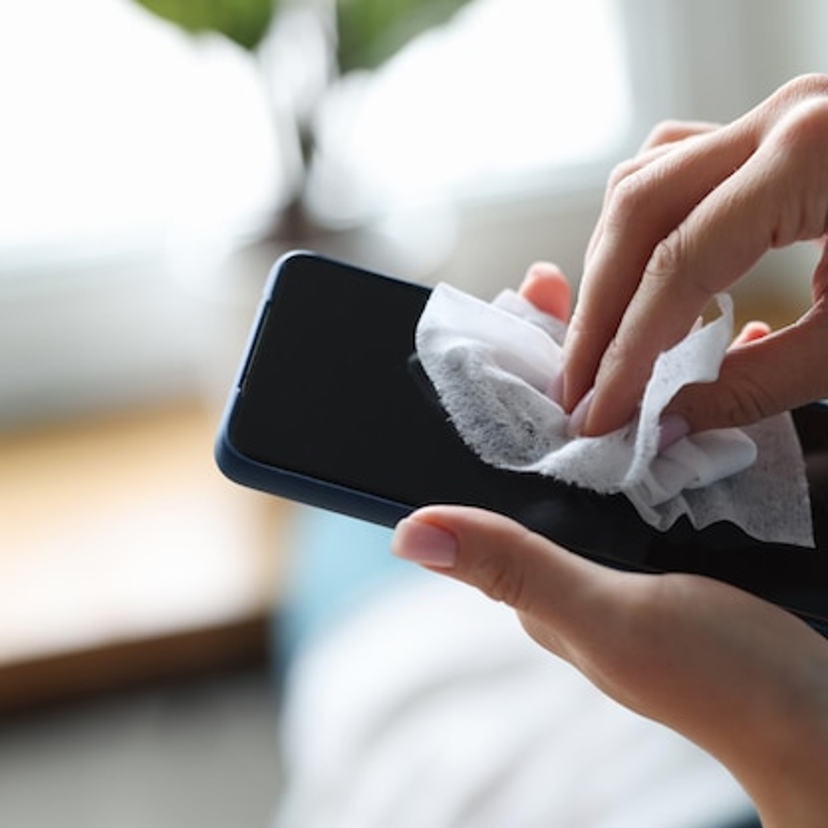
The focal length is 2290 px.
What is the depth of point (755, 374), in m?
0.501
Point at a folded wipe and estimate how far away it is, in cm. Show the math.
Pixel: (626, 459)
Opposite edges: (415, 336), (809, 507)
Span in pixels = sqrt((809 - 415)^2 + (507 - 336)^2) = 430 px
True span: about 9.5 cm
Depth = focal length * true span / span in pixels = 2290 * 9.5 / 430 = 50.6 cm
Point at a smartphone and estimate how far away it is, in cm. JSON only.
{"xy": [414, 455], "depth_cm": 49.9}
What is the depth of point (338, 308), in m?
0.525
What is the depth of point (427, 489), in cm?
49.4
